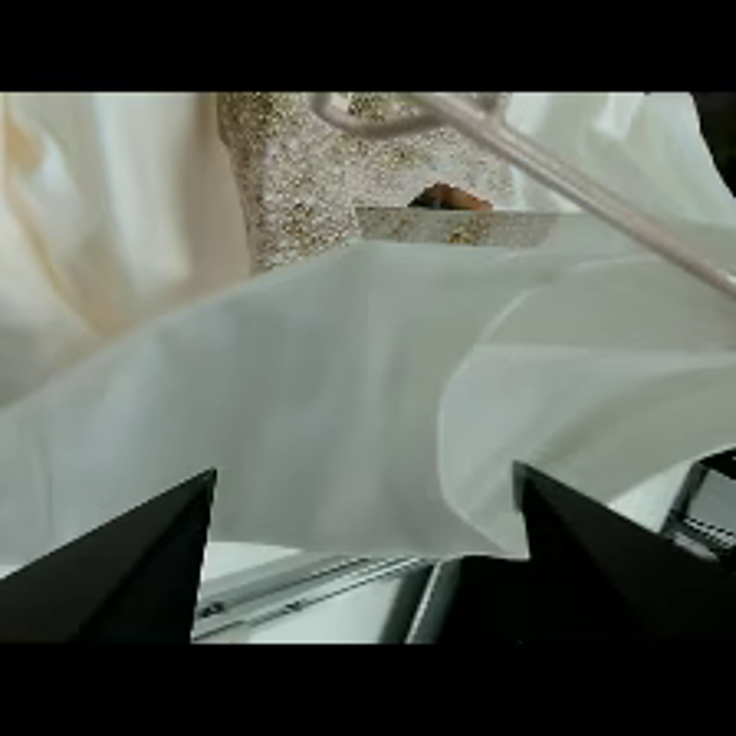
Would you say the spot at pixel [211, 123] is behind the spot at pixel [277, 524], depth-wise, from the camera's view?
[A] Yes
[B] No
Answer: [B] No
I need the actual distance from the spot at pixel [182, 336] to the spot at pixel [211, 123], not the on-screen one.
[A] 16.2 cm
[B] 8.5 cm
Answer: [B] 8.5 cm
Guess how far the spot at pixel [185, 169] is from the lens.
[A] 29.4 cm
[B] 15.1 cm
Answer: [A] 29.4 cm
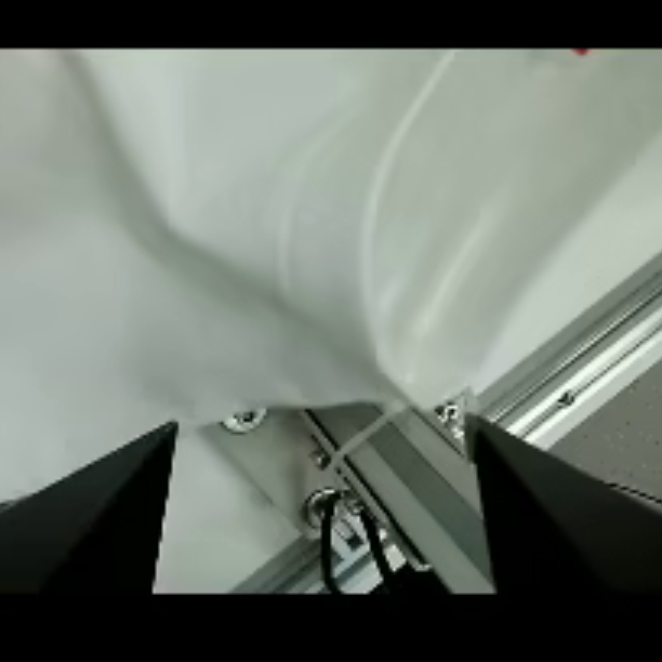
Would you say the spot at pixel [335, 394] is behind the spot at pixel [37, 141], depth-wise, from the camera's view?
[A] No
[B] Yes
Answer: [B] Yes
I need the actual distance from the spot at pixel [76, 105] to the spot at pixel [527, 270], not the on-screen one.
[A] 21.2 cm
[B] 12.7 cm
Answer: [A] 21.2 cm
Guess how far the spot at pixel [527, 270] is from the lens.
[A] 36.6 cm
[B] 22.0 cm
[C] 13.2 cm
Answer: [A] 36.6 cm
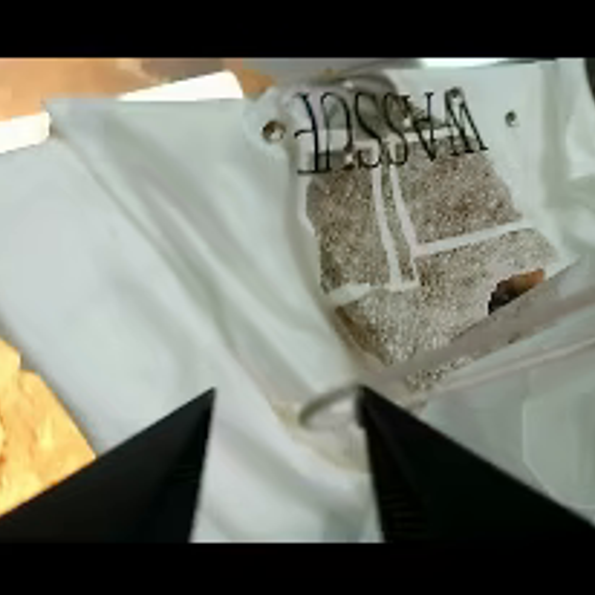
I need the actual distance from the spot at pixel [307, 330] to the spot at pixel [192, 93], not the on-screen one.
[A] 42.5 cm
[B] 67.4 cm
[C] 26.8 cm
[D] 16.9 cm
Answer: [D] 16.9 cm
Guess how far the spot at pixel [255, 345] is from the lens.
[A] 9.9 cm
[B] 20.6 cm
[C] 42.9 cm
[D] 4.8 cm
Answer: [C] 42.9 cm
